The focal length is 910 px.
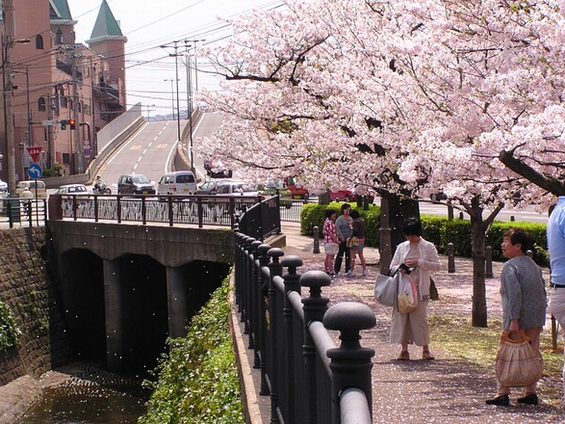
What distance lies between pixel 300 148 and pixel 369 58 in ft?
10.2

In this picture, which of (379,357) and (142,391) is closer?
(379,357)

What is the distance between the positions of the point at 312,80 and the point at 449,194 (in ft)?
27.3

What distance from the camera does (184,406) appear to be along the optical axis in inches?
435

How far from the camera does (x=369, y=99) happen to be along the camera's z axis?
17004mm

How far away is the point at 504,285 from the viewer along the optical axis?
26.7ft

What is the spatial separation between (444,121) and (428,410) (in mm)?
5195

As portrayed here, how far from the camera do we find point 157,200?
96.8 feet

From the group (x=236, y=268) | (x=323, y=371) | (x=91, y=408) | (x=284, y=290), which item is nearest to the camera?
(x=323, y=371)

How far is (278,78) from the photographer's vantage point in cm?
2203

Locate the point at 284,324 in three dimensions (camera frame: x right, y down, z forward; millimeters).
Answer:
(12, 712, 5787)

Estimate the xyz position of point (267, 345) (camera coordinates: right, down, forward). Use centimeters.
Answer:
(-13, 112, 767)

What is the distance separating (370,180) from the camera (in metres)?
18.7

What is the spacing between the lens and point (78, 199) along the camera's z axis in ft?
108

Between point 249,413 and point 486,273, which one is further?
point 486,273

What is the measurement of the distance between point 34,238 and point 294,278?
27.9 metres

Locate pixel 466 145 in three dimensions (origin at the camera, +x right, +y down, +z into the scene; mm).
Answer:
(2306, -827, 11425)

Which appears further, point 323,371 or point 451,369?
point 451,369

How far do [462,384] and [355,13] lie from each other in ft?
45.1

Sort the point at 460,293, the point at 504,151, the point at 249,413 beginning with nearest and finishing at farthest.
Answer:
the point at 249,413 → the point at 504,151 → the point at 460,293

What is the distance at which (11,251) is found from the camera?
30.2 metres

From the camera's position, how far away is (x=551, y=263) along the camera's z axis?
6507 mm

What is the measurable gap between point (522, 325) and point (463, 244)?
20183 millimetres
